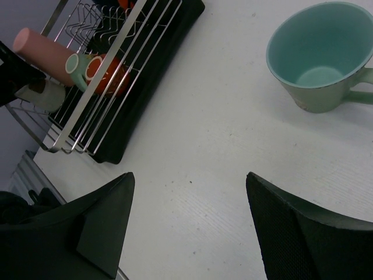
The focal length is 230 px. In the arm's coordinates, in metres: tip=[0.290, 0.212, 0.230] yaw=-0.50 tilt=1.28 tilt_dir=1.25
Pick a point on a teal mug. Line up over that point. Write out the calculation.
Teal mug: at (318, 55)
Where the gripper would land: (266, 202)
Error right in the image ≈ 0.100 m
Error up in the image ≈ 0.187 m
Image right, in the arm's axes = (cos(yaw), sin(yaw)) = (cos(-0.50), sin(-0.50)) = (0.878, -0.479)
Image up, in the arm's axes = (-sin(yaw), cos(yaw)) = (0.479, 0.878)
Move = error right · image right + error up · image up = 0.100 · (0.878, -0.479) + 0.187 · (0.479, 0.878) = (0.177, 0.116) m
New position = tip + move = (0.290, 0.212) + (0.177, 0.116) = (0.467, 0.328) m
Distance to move = √(0.177² + 0.116²) = 0.212 m
Lined up to begin with (within 0.02 m)? 0.212 ≥ 0.02, so no
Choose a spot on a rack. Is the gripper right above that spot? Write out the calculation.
Rack: at (105, 87)
Where the gripper would land: (266, 202)
Error right in the image ≈ -0.244 m
Error up in the image ≈ 0.209 m
Image right, in the arm's axes = (cos(yaw), sin(yaw)) = (cos(-0.50), sin(-0.50)) = (0.878, -0.479)
Image up, in the arm's axes = (-sin(yaw), cos(yaw)) = (0.479, 0.878)
Move = error right · image right + error up · image up = -0.244 · (0.878, -0.479) + 0.209 · (0.479, 0.878) = (-0.114, 0.300) m
New position = tip + move = (0.290, 0.212) + (-0.114, 0.300) = (0.176, 0.512) m
Distance to move = √((-0.114)² + 0.300²) = 0.321 m
Lined up (within 0.02 m)? 0.321 ≥ 0.02, so no
